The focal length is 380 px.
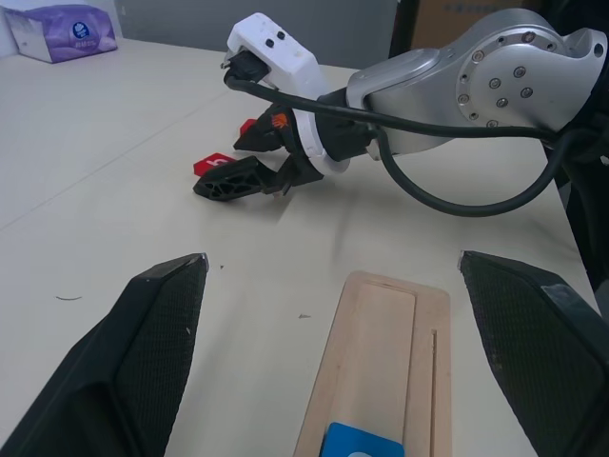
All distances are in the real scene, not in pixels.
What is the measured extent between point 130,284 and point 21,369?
0.512ft

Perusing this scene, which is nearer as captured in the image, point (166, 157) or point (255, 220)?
point (255, 220)

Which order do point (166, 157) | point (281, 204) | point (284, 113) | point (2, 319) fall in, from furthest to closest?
point (166, 157) > point (281, 204) > point (284, 113) > point (2, 319)

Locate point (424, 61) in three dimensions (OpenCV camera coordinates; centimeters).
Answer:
(6.8, -9.7, 21.2)

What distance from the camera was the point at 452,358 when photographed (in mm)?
193

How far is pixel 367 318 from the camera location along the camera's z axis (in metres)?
0.207

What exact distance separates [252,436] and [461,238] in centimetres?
19.5

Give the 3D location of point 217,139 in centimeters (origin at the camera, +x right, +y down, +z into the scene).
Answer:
(-9.1, -9.6, 38.8)

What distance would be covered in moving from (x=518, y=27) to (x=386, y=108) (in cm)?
7.6

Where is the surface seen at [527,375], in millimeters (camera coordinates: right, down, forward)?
(44, 28, 74)

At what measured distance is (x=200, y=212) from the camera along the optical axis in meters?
0.285

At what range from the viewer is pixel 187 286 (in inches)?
3.44

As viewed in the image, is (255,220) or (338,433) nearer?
(338,433)

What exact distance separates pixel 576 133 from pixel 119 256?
0.284 metres

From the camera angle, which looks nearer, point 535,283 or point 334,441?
point 535,283

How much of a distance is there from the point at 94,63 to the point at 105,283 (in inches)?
21.05

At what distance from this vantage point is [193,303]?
91mm

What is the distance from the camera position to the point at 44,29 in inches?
22.00

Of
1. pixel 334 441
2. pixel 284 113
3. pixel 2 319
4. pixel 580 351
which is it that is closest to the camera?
pixel 580 351

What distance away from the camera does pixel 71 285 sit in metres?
0.223

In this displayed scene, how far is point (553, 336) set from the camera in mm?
67

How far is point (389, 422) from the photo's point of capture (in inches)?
6.39

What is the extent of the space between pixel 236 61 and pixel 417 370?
200 millimetres
